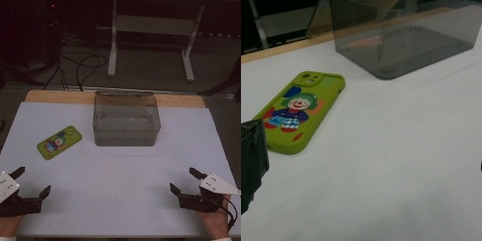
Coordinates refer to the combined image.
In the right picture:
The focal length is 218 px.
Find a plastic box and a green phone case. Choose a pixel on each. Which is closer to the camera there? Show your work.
Plastic box: at (408, 34), depth ≈ 29.3 cm
Green phone case: at (302, 110), depth ≈ 26.2 cm
Depths: 26.2 < 29.3
Answer: green phone case
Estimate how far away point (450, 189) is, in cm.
18.4
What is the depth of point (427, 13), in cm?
29.1
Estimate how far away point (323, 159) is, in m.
0.216
